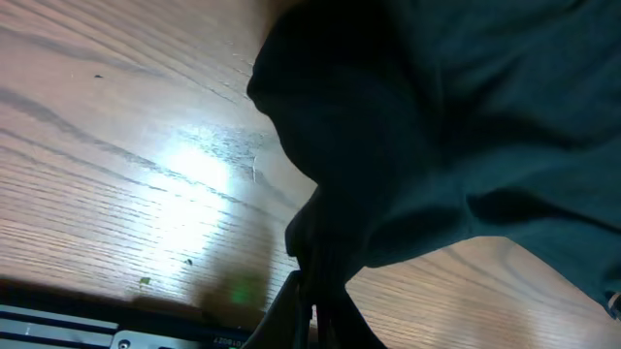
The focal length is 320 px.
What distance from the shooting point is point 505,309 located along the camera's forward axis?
1.235ft

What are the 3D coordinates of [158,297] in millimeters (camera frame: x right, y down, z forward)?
(-140, 112, 285)

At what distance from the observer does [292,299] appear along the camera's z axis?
2.87 inches

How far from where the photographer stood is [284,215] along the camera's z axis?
28.2 cm

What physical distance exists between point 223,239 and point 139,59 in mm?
157

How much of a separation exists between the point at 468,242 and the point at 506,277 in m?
0.08

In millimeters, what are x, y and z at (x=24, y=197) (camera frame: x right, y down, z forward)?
(-219, 17, 237)

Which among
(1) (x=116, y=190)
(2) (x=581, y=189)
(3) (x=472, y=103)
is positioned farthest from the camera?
(2) (x=581, y=189)

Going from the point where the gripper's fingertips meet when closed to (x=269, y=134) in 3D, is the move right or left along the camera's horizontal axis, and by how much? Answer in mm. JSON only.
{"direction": "left", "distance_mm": 34}

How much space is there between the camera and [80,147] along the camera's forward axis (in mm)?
233

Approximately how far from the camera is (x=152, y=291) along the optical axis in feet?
0.93

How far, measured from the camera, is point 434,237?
0.31 m

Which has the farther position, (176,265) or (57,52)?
(176,265)

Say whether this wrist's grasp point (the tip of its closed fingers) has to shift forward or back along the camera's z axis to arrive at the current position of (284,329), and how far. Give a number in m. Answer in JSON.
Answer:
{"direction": "back", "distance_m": 0.035}

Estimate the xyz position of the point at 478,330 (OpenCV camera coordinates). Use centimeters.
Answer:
(20.2, 18.9, 38.0)

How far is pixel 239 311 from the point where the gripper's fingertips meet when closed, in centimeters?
24.4

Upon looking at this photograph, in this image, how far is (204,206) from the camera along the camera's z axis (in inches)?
10.45

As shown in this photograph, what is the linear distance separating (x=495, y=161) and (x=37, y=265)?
407 millimetres

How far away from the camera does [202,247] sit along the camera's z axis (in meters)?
0.28

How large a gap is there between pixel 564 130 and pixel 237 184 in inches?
12.21

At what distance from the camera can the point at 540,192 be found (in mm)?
323

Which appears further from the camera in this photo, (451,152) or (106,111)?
(451,152)

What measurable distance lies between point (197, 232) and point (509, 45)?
1.014 feet

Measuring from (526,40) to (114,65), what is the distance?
324mm

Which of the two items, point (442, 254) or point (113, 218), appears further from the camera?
point (442, 254)

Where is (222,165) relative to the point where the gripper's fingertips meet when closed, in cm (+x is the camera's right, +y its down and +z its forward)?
(-7.2, -4.2, 16.2)

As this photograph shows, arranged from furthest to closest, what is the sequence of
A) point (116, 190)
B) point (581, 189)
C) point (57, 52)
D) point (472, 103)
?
point (581, 189)
point (472, 103)
point (116, 190)
point (57, 52)
